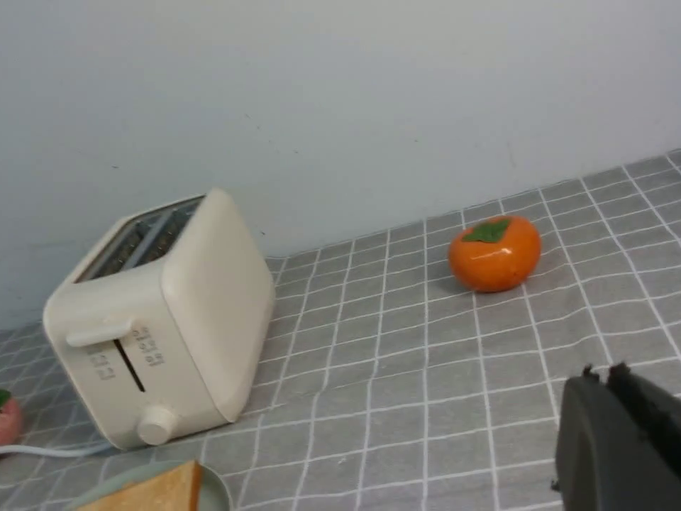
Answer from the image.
(1) If I drew a straight line from point column 15, row 411 to the bread machine at column 166, row 320, how long would it be?
Solution: around 285 millimeters
(2) Depth to the bread machine at column 166, row 320, please.
Solution: around 514 millimeters
(3) Find the real distance, not the image one, between point column 308, row 133 and point column 626, row 361.
Solution: around 484 millimeters
(4) I'd like the distance from the camera to point column 379, row 461.
Solution: around 486 millimeters
(5) the depth at point column 674, row 485?
Solution: around 78 millimeters
(6) Which has more distance from the camera: point column 308, row 133 or point column 506, row 353?
Solution: point column 308, row 133
(7) Is point column 626, row 361 or is point column 15, row 411 the farther one from the camera?
Solution: point column 15, row 411
(8) I want to know how far point column 120, row 401 is from the camera.
Solution: around 549 millimeters
